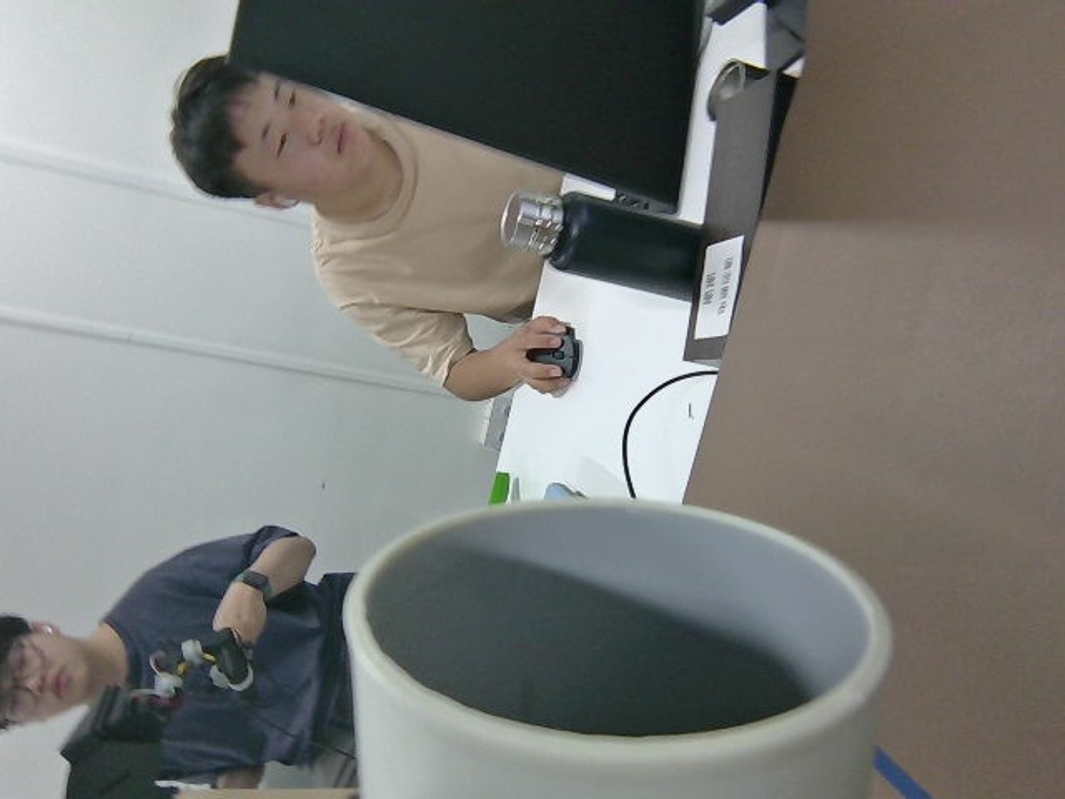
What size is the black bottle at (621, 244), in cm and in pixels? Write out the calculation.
Real size ≈ 17.1 cm
Endpoints: (505, 213), (696, 264)
Size in the image = √((696 − 505)² + (264 − 213)²) = 198 px
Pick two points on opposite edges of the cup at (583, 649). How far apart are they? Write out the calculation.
Real size ≈ 7.7 cm
Endpoints: (351, 649), (889, 649)
Size in the image = 889 − 351 = 538 px
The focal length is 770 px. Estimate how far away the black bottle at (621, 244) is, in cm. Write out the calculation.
Distance = focal length × real size ÷ size in the image = 770 × 17.1 ÷ 198 = 66.5 cm
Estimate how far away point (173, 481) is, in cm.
223.2
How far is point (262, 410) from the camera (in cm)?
227.7
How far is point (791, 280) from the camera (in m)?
0.483
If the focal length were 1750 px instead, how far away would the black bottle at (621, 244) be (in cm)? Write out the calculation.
Distance = focal length × real size ÷ size in the image = 1750 × 17.1 ÷ 198 = 151.1 cm
